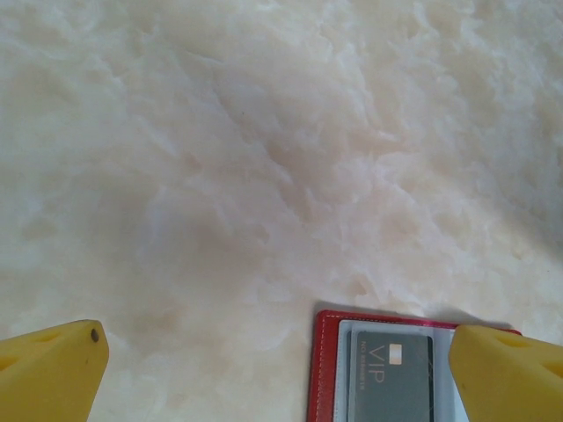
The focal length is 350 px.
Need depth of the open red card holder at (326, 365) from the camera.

~18.9 cm

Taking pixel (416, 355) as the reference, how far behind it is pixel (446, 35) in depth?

~8.2 cm

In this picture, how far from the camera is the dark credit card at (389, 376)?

~19.6 cm

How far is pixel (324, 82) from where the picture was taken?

~23.2 cm

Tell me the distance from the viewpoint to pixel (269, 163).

~20.6 cm

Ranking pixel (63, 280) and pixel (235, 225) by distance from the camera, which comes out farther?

pixel (235, 225)

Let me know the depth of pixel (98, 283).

~16.3 cm

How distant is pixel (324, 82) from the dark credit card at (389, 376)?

~18.8 cm

